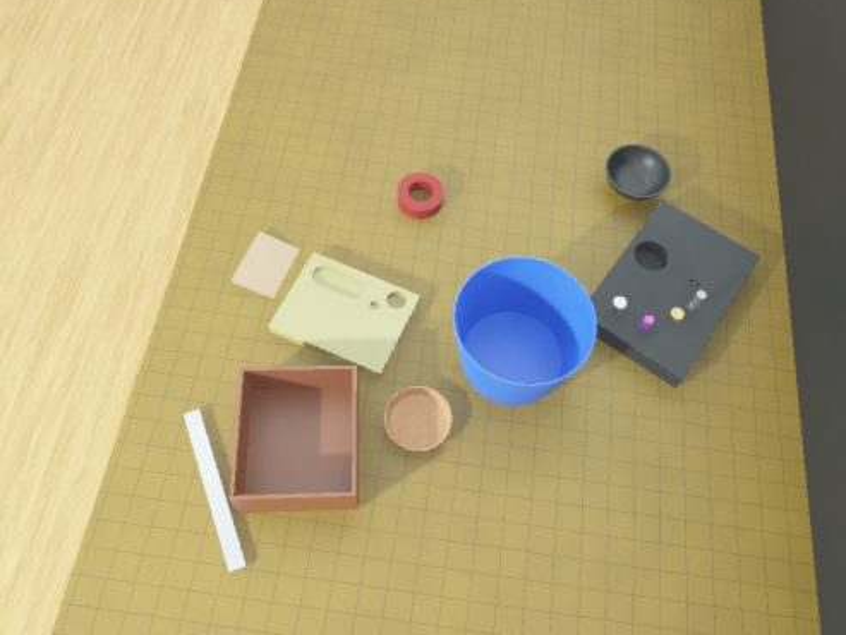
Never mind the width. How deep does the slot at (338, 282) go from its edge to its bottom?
roughly 7 mm
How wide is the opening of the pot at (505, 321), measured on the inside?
roughly 147 mm
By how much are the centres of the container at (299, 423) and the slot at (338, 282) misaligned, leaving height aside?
roughly 197 mm
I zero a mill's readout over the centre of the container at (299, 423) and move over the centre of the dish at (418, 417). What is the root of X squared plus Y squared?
roughly 128 mm
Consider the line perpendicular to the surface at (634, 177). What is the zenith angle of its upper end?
roughly 2 deg
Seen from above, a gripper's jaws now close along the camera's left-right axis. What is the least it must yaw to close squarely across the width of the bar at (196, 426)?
roughly 26 deg
